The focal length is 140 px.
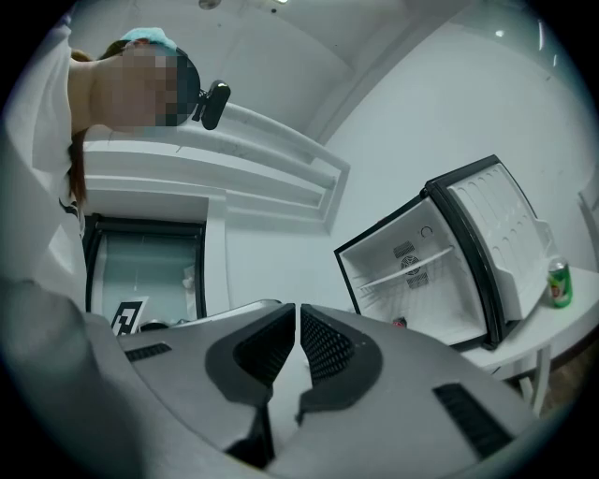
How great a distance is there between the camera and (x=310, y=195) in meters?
1.416

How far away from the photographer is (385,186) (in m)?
0.909

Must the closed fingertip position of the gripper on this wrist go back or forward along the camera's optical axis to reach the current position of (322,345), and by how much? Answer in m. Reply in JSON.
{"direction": "back", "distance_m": 0.031}

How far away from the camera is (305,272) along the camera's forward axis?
3.296ft

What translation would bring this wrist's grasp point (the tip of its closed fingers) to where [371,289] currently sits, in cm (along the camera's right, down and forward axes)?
(31.9, 18.0, 45.1)

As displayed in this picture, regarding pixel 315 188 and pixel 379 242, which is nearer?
pixel 379 242

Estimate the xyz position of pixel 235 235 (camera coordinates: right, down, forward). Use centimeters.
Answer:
(-41.2, -0.7, 85.6)

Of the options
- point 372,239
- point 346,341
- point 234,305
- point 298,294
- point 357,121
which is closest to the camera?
point 346,341

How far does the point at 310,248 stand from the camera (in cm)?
115.2

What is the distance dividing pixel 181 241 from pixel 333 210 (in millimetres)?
1331

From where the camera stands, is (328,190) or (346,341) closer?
(346,341)

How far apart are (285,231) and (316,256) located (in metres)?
0.325

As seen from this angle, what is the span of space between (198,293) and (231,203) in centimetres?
65.8

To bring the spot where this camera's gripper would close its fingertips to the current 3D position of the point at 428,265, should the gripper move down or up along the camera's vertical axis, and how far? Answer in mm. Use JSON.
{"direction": "down", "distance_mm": 63}

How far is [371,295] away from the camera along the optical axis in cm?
54.0

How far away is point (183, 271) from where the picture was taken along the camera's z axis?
806mm

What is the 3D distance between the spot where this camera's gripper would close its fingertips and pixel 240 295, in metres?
0.708

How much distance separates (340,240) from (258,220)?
71.0 cm

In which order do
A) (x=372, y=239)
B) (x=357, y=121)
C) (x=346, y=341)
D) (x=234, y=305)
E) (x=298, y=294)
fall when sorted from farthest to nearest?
1. (x=357, y=121)
2. (x=298, y=294)
3. (x=234, y=305)
4. (x=372, y=239)
5. (x=346, y=341)

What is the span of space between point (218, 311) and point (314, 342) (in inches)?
26.11

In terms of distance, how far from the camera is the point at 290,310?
0.095m

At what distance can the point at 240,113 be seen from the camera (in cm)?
60.6

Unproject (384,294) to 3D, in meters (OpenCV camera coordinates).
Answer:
(0.395, 0.271, 0.575)

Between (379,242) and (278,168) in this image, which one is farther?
(278,168)

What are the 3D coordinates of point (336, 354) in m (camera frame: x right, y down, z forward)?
(0.020, 0.065, 0.063)

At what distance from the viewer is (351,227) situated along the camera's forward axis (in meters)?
1.132

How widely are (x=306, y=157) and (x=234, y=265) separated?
147.8 cm
